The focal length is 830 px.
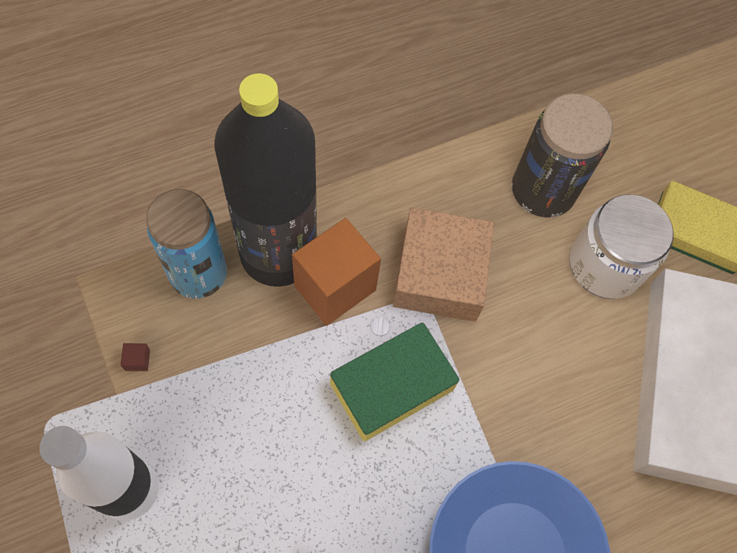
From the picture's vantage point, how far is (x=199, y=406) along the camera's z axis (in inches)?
33.97

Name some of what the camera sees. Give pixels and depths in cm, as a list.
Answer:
- bottle [100,472]: 66.7 cm
- box [444,264]: 88.2 cm

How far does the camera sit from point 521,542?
0.823 metres

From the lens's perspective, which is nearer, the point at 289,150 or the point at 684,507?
the point at 289,150

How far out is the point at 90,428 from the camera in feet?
2.784

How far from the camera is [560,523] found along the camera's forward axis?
83.0cm

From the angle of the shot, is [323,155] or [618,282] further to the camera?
[323,155]

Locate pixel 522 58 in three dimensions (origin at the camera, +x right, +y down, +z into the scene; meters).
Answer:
(0.347, -0.491, 1.861)

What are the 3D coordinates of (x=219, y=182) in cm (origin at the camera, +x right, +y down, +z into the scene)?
(-30.8, -19.4, 170.3)

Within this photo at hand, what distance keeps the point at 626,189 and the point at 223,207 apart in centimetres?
91.9

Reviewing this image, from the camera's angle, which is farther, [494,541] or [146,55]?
[146,55]

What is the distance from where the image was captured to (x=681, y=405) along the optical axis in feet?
2.774

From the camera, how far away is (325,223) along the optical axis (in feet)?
3.129

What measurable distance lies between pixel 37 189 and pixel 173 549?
108.6 cm

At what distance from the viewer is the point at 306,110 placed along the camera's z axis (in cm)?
178.0

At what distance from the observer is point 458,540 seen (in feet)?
2.681

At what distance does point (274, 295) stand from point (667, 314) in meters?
0.426

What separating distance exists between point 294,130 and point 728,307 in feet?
1.693
